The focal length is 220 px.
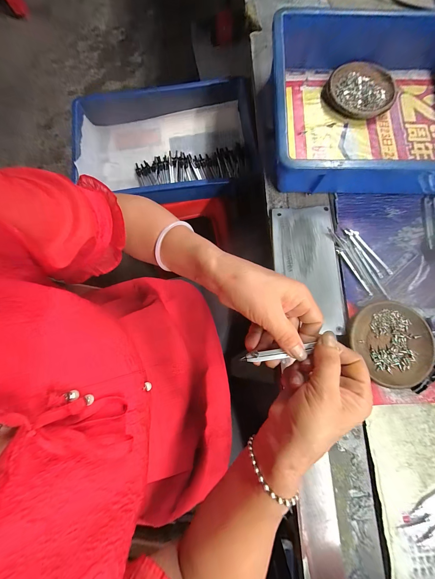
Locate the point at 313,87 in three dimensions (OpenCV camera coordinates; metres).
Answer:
(0.174, -0.366, 0.396)

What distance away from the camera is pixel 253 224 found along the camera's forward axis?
637 millimetres

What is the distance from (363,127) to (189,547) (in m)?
0.637

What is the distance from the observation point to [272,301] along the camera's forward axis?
0.202 meters

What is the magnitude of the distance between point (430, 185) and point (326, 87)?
0.800ft

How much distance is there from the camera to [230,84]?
532mm

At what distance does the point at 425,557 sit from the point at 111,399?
1.366ft

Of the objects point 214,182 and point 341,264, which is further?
point 214,182

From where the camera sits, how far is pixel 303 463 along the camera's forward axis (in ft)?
0.617

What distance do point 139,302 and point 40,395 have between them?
0.195m

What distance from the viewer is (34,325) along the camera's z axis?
18.4 centimetres

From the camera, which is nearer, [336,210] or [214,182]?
[336,210]

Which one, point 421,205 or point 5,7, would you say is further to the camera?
point 5,7

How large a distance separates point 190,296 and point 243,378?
0.240 meters

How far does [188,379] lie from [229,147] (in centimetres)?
55.6

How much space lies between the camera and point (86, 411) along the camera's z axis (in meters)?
0.209

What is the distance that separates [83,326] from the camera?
0.703 feet

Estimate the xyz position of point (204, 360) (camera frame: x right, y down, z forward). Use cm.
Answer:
(-2.3, 12.6, 38.8)

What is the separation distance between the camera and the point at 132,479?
8.34 inches

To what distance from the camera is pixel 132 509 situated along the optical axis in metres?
0.199

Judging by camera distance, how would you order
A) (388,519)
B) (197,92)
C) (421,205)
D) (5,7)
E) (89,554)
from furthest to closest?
(5,7)
(197,92)
(421,205)
(388,519)
(89,554)

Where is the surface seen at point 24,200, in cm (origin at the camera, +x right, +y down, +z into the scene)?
(-17.7, -8.2, 20.1)

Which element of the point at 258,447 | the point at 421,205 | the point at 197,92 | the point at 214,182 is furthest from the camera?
the point at 197,92
